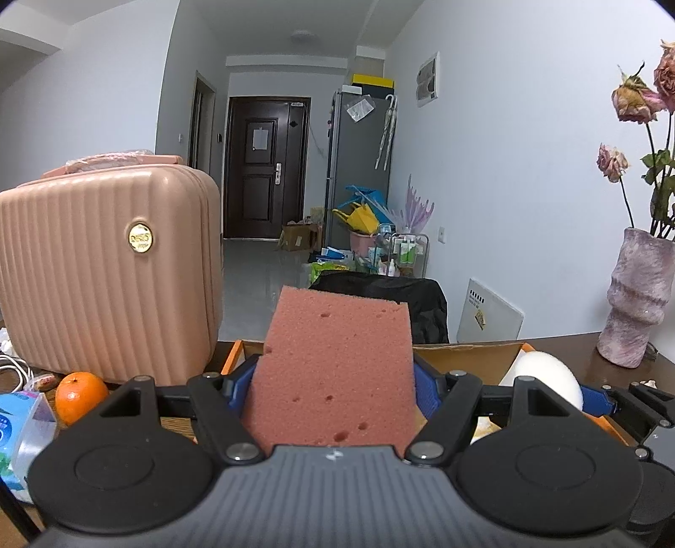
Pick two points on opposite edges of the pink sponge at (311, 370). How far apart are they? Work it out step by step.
Real size: about 6.7 cm
Edge pixels: (255, 370), (414, 371)
Apparent size = sqrt((414 - 255)^2 + (371 - 370)^2) = 159 px
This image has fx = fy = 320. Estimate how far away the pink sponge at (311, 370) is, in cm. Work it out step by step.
Distance from the camera = focal length * real size / apparent size = 320 * 6.7 / 159 = 13.5 cm
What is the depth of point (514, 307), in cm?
105.0
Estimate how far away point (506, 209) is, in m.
1.128
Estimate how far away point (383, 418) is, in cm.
11.3
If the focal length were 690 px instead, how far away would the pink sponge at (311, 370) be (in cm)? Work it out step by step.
Distance from the camera = focal length * real size / apparent size = 690 * 6.7 / 159 = 29.1 cm
